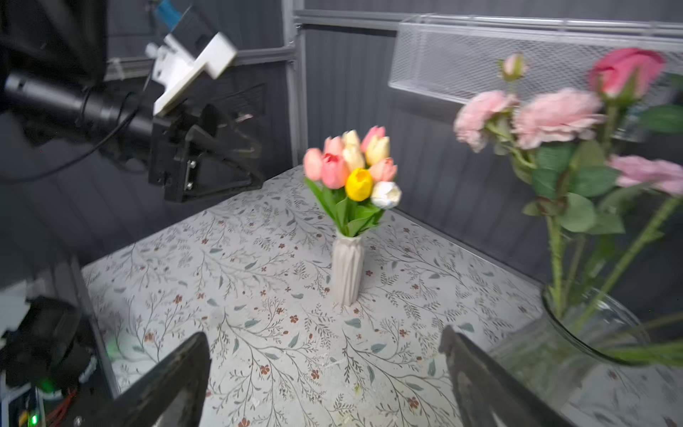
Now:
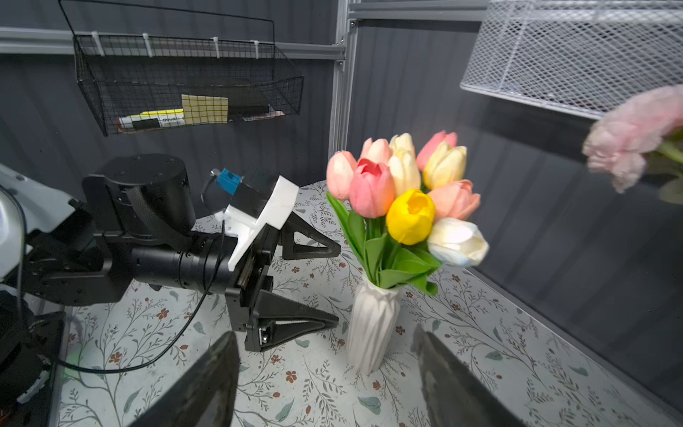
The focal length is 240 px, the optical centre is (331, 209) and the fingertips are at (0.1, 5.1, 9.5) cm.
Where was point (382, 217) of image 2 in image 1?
[343, 187]
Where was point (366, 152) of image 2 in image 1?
[328, 148]
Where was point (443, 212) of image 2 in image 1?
[377, 179]
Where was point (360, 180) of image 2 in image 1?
[327, 166]
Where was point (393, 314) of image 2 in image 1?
[360, 254]
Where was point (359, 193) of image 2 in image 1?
[327, 174]
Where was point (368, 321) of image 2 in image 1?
[343, 264]
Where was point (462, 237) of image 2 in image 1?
[387, 190]
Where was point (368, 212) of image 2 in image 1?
[334, 185]
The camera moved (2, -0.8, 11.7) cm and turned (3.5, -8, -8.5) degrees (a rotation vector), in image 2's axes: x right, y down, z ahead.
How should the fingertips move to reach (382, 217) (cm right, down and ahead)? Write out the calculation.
In image 1: (343, 187)
Lens distortion: small, but non-square pixels can throw off triangulation
Estimated depth ≈ 20.8 cm
Right of the camera = (x - centre x) · depth / focal length = (382 - 331) · 20.8 / 240 = 4.4 cm
Down from the camera = (y - centre y) · depth / focal length = (217 - 209) · 20.8 / 240 = 0.7 cm
Offset = (right, down, depth) - fingertips = (4.4, 0.7, 20.8) - (0.1, 5.1, 9.5) = (4.3, -4.4, 11.3) cm
Between the fingers? no
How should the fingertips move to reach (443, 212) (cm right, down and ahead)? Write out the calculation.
In image 1: (377, 179)
Lens distortion: small, but non-square pixels can throw off triangulation
Estimated depth ≈ 18.5 cm
Right of the camera = (x - centre x) · depth / focal length = (443 - 331) · 18.5 / 240 = 8.6 cm
Down from the camera = (y - centre y) · depth / focal length = (212 - 209) · 18.5 / 240 = 0.2 cm
Offset = (right, down, depth) - fingertips = (8.6, 0.2, 18.5) - (0.1, 5.1, 9.5) = (8.5, -4.9, 9.0) cm
Between the fingers? no
